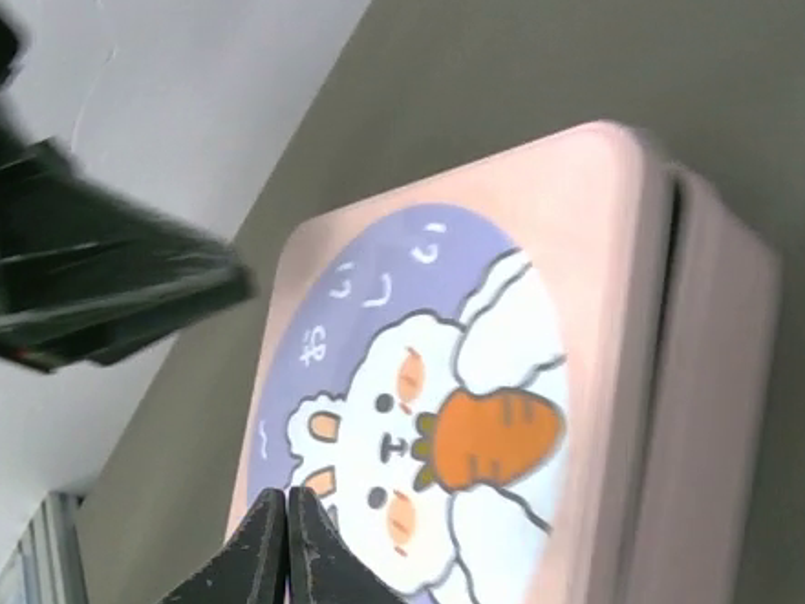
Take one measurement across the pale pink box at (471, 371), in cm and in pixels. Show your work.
Real span ≈ 19.3 cm
Endpoints: (266, 334), (758, 423)
Apparent span = √((758 − 266)² + (423 − 334)²) = 500 px
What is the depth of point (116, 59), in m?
0.483
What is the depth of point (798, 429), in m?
0.201
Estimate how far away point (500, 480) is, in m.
0.202
